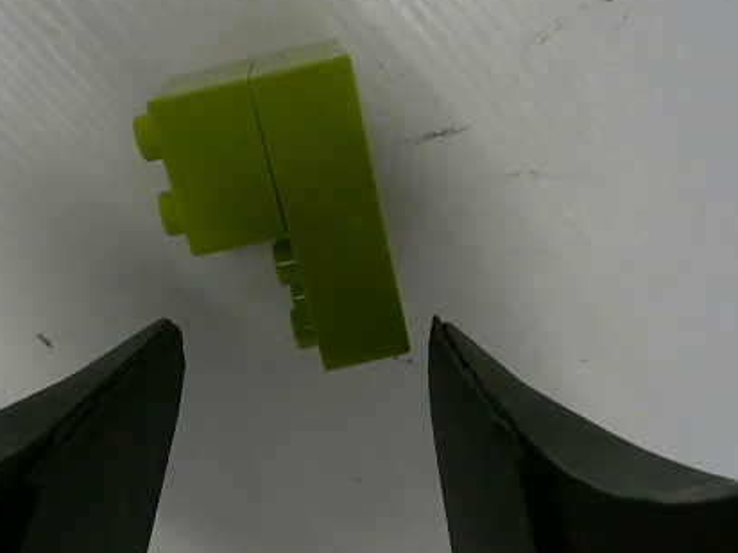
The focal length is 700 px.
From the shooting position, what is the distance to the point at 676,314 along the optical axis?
0.195 meters

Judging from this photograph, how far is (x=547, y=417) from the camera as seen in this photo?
0.094m

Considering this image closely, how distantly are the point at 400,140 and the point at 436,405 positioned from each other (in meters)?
0.064

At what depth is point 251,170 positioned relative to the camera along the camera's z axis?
0.433ft

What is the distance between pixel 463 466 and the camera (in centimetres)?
11.1

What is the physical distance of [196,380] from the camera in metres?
0.186

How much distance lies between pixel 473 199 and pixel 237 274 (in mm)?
62

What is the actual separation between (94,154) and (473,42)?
91mm

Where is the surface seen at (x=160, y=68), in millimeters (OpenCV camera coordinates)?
(-47, -46, 153)

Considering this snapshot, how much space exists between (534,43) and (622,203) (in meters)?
0.047

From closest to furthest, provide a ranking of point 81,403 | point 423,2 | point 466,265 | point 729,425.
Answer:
point 81,403 < point 423,2 < point 466,265 < point 729,425

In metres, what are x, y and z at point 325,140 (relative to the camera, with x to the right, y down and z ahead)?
(-0.008, -0.026, 0.131)

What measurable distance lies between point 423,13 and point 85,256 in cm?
9.9

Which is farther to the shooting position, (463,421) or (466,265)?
(466,265)

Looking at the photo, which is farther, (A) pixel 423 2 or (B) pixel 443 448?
(A) pixel 423 2

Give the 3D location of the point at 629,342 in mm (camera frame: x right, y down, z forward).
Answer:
(71, 18, 197)

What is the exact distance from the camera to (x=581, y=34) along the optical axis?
161mm

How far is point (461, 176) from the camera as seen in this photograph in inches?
6.75

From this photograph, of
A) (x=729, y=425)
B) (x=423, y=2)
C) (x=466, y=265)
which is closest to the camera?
(x=423, y=2)

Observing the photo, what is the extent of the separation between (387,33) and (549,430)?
0.331 ft

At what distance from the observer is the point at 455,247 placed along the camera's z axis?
7.05 inches

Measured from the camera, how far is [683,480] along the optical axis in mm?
71

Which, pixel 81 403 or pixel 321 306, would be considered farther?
pixel 321 306
